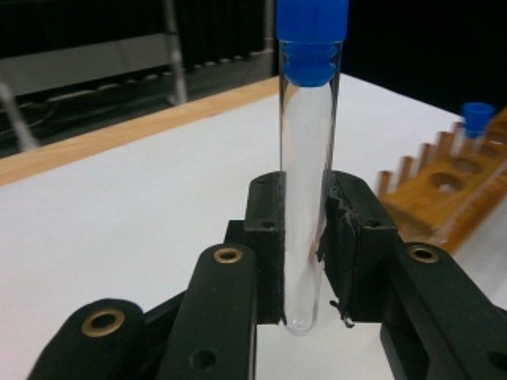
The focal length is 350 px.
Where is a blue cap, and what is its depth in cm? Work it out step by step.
Location: (476, 111)
Edges: (477, 103), (477, 136)
Apparent span = 136 - 103 = 33 px
True span ~ 2.1 cm
Distance from the camera = focal length * true span / apparent span = 350 * 2.1 / 33 = 22.3 cm
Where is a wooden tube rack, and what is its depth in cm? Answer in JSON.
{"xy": [455, 182], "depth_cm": 22.6}
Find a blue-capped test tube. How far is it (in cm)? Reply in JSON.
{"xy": [311, 19], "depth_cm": 6.1}
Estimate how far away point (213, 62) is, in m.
2.412
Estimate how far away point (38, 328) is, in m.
0.225
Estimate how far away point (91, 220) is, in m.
0.307
